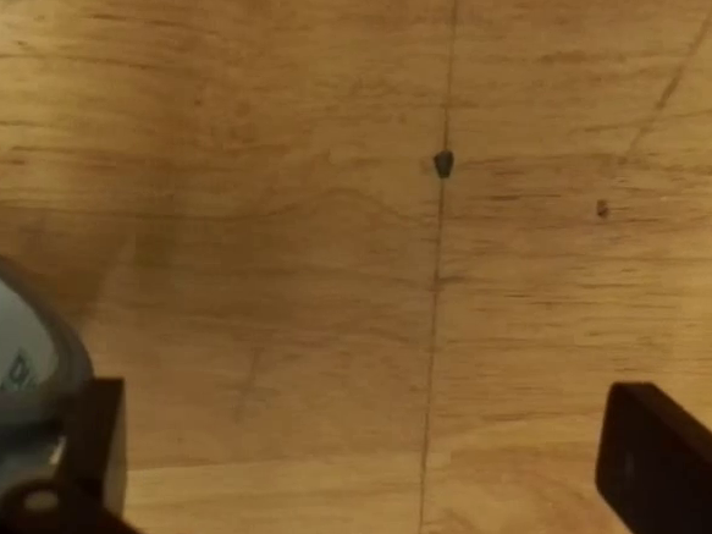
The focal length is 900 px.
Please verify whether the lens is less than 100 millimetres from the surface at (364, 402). no
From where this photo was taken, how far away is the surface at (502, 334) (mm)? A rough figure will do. 235 millimetres
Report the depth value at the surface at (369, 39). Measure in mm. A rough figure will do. 205 millimetres
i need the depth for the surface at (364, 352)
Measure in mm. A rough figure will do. 226 millimetres
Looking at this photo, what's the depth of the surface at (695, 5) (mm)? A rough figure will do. 223 millimetres
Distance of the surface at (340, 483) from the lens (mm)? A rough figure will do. 235 millimetres
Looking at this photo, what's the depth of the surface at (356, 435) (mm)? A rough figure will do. 232 millimetres
